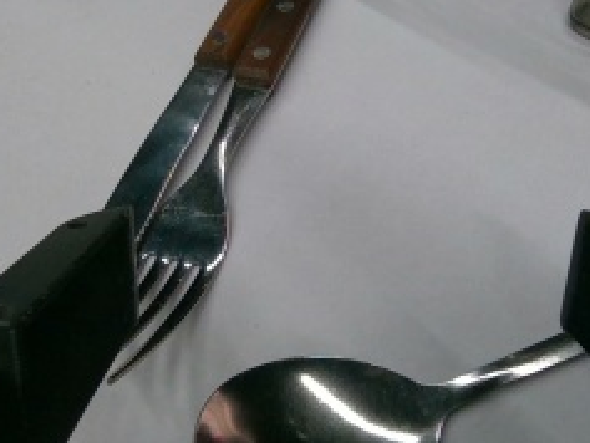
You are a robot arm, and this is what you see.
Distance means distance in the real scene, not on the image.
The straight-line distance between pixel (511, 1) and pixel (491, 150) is 3.1 inches.
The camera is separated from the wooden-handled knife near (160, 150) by 6.3 inches.
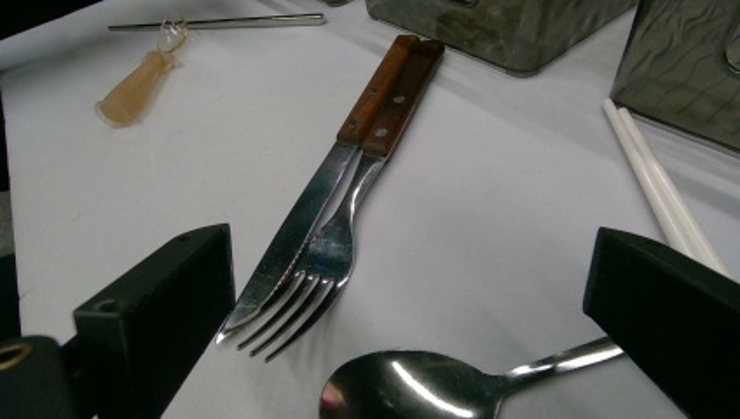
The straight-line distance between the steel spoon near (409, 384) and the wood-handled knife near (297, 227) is 3.2 inches.
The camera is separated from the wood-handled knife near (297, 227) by 6.3 inches.
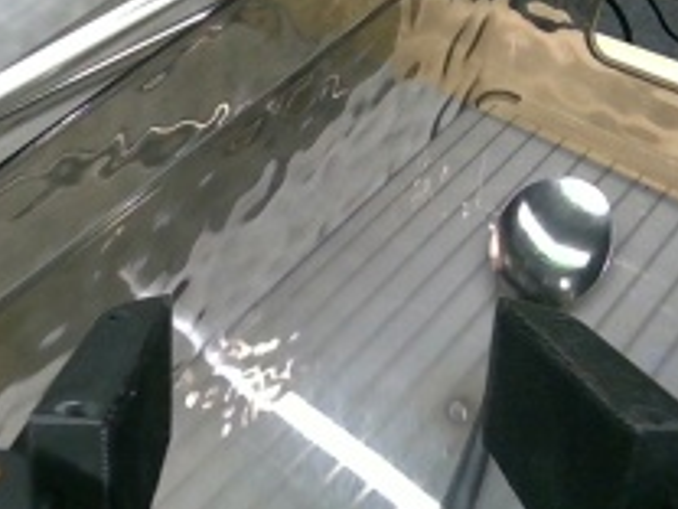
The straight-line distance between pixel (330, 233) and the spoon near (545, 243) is 2.8 inches.
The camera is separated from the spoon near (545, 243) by 9.0 inches.
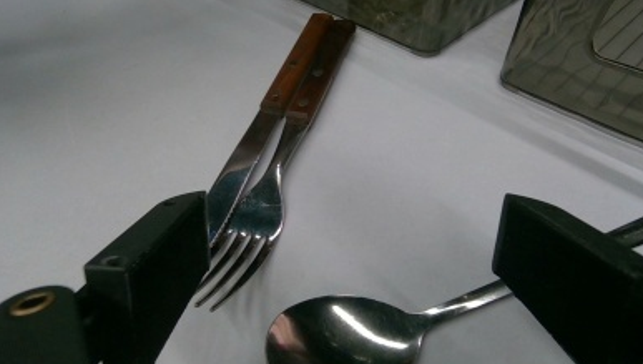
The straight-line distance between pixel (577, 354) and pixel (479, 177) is 3.9 inches.
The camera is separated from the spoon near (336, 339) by 4.3 inches.
